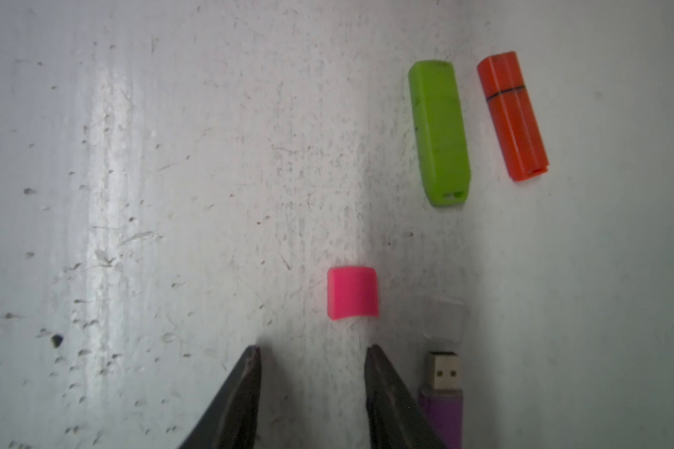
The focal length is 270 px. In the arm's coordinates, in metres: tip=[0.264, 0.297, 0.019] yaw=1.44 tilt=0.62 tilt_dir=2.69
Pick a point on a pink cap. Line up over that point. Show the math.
Pink cap: at (352, 292)
Where the gripper would land: (310, 351)
Gap right in the picture ~ 0.014 m
Gap up in the picture ~ 0.021 m
Picture right, in the arm's axes = (cos(yaw), sin(yaw)) = (cos(1.44), sin(1.44)) = (0.130, 0.991)
Picture up, in the arm's axes = (-sin(yaw), cos(yaw)) = (-0.991, 0.130)
Move = gap right * picture right + gap up * picture up = 0.014 * (0.130, 0.991) + 0.021 * (-0.991, 0.130) = (-0.019, 0.017) m
Target = tip + move = (0.264, 0.297) + (-0.019, 0.017) = (0.245, 0.314) m
Distance to move = sqrt((-0.019)**2 + 0.017**2) = 0.025 m
Already lined up (within 0.02 m)? 0.025 >= 0.02, so no
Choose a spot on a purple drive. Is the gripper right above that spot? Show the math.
Purple drive: at (441, 409)
Where the gripper would land: (310, 351)
Gap right in the picture ~ 0.051 m
Gap up in the picture ~ -0.022 m
Picture right, in the arm's axes = (cos(yaw), sin(yaw)) = (cos(1.44), sin(1.44)) = (0.130, 0.991)
Picture up, in the arm's axes = (-sin(yaw), cos(yaw)) = (-0.991, 0.130)
Move = gap right * picture right + gap up * picture up = 0.051 * (0.130, 0.991) + (-0.022) * (-0.991, 0.130) = (0.028, 0.048) m
Target = tip + move = (0.264, 0.297) + (0.028, 0.048) = (0.292, 0.345) m
Distance to move = sqrt(0.028**2 + 0.048**2) = 0.056 m
Lined up (within 0.02 m)? 0.056 >= 0.02, so no
